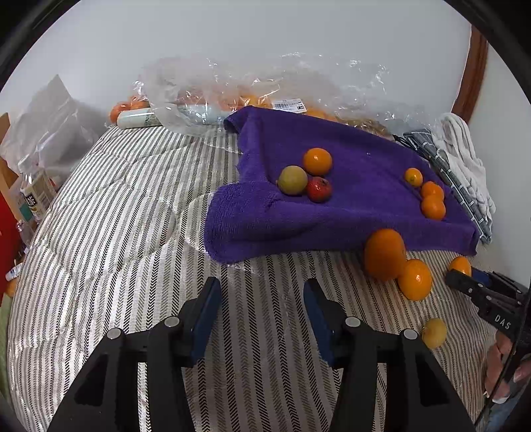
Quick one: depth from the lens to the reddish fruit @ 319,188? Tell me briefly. The camera is 17.0 cm from the reddish fruit @ 319,188.
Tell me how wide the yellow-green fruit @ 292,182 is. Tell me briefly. Just about 2.4 cm.
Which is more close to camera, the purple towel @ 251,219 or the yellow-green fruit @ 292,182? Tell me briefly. The purple towel sits closer.
